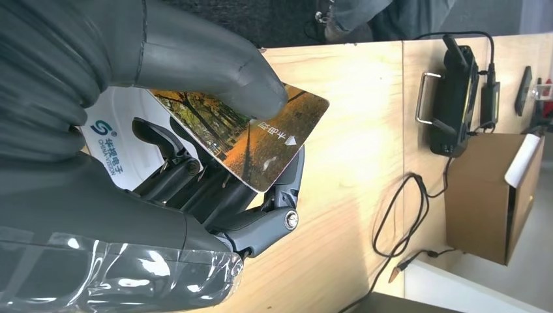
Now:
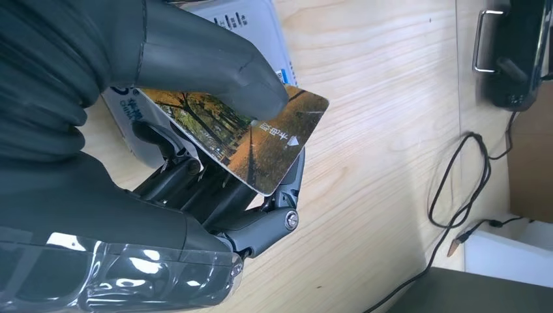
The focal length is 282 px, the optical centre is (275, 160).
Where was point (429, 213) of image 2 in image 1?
[373, 243]
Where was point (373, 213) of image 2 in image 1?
[323, 241]
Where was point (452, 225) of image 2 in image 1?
[394, 254]
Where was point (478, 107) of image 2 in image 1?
[420, 152]
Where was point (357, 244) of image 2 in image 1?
[307, 268]
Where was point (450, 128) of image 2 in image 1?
[395, 168]
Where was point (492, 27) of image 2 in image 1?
[432, 86]
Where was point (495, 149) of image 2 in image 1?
[433, 188]
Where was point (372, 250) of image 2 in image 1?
[320, 274]
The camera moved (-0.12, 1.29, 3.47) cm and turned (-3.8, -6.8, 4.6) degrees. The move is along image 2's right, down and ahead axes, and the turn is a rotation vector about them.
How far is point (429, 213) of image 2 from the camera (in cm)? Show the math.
Match in image 1: (373, 243)
Lens distortion: small
Corrected for the turn = (373, 243) rotated by (3.8, 6.8, -4.6) degrees = (416, 217)
Parallax in x = 416 - 429 = -13 px
Pixels from centre = 416 - 275 = 141 px
Depth = (focal length × move right - pixels from centre × move ahead) / parallax = (282 × (-0.12) - 141 × 3.47) / (-13) = (-33.84 - 489.27) / (-13) = -523.11 / (-13) = 40.2 cm
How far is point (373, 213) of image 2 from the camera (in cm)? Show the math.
Match in image 1: (323, 241)
Lens distortion: small
Corrected for the turn = (323, 241) rotated by (3.8, 6.8, -4.6) degrees = (363, 218)
Parallax in x = 363 - 373 = -10 px
Pixels from centre = 363 - 275 = 88 px
Depth = (focal length × move right - pixels from centre × move ahead) / parallax = (282 × (-0.12) - 88 × 3.47) / (-10) = (-33.84 - 305.36) / (-10) = -339.2 / (-10) = 33.9 cm
